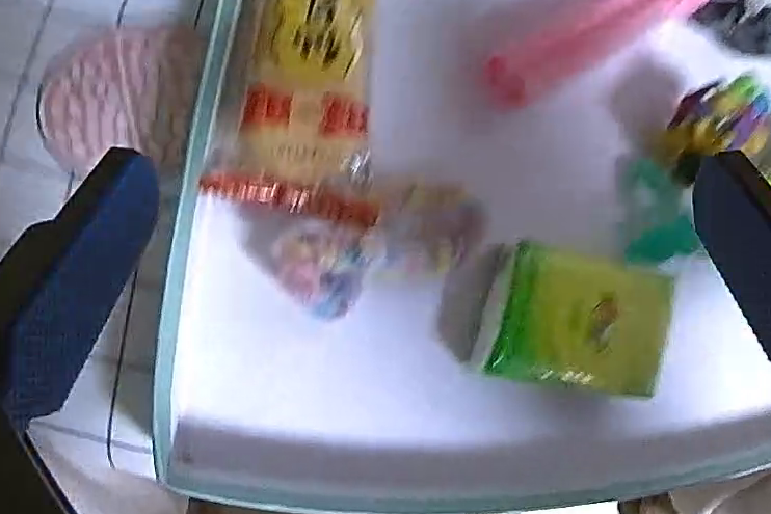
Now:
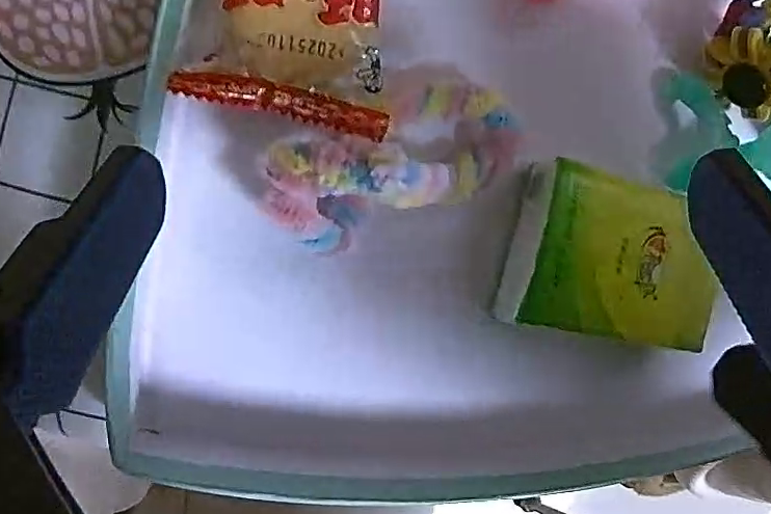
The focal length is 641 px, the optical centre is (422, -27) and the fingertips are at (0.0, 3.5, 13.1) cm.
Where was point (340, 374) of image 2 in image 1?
[344, 415]
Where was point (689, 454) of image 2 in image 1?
[652, 484]
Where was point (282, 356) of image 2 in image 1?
[296, 401]
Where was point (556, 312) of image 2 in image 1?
[520, 365]
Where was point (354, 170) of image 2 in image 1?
[347, 253]
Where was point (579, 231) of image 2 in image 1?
[538, 299]
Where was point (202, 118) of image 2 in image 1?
[227, 211]
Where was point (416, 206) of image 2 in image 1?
[401, 281]
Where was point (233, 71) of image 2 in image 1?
[251, 173]
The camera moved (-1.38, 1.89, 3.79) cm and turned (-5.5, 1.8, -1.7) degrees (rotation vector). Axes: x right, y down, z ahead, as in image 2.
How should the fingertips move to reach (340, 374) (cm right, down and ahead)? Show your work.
Match in image 1: (344, 415)
Lens distortion: too large to triangulate
Estimated depth: about 14.6 cm
Right of the camera: about -2.2 cm
Down from the camera: about 10.7 cm
From the fingertips = (right, down, depth) - fingertips = (-2.2, 10.7, 14.6) - (0.0, 3.5, 13.1) = (-2.2, 7.2, 1.5) cm
Between the fingers? no
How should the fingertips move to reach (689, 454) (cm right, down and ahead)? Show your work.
Match in image 1: (652, 484)
Lens distortion: too large to triangulate
Estimated depth: about 14.2 cm
Right of the camera: about 8.2 cm
Down from the camera: about 14.7 cm
From the fingertips = (right, down, depth) - fingertips = (8.2, 14.7, 14.2) - (0.0, 3.5, 13.1) = (8.2, 11.2, 1.1) cm
Between the fingers? no
